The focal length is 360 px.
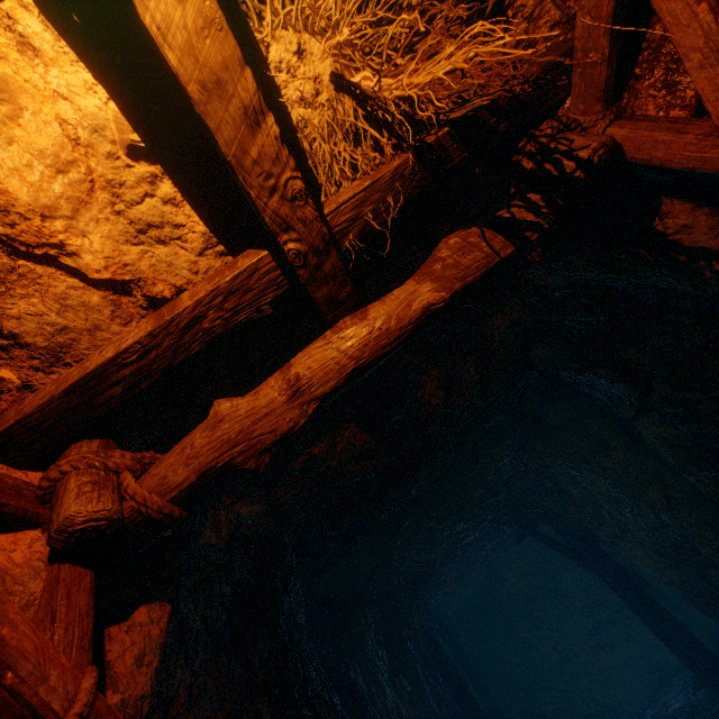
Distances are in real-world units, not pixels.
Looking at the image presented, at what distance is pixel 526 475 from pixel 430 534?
8.19 ft

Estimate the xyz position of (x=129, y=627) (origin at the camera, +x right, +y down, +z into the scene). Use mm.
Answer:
(-1434, 1673, 2244)

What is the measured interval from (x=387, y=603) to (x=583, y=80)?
8484 millimetres

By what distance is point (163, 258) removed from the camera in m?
2.10

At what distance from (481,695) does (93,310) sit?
1286 centimetres

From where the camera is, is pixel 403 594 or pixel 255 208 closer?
pixel 255 208

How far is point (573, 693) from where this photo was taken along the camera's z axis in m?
10.2

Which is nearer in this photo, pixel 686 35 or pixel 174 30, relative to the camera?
pixel 174 30

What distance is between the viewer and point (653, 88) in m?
2.20

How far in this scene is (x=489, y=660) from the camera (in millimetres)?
11562

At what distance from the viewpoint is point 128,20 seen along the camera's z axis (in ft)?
5.07

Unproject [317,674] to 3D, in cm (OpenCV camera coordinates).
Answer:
(-48, 356, 406)

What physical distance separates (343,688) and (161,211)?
6.13 meters

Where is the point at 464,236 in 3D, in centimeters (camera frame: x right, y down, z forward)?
(68, -80, 232)

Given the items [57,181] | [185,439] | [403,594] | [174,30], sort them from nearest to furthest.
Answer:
[174,30], [57,181], [185,439], [403,594]

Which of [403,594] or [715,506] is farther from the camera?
[403,594]

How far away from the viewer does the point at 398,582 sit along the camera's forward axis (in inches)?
293

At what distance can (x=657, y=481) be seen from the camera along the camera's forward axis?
5.02m

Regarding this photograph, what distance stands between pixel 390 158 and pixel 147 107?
130cm

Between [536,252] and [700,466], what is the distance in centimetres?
321

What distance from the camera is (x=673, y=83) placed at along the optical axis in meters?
2.14

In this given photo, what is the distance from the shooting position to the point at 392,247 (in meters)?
2.82

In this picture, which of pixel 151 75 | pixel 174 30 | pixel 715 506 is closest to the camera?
pixel 174 30
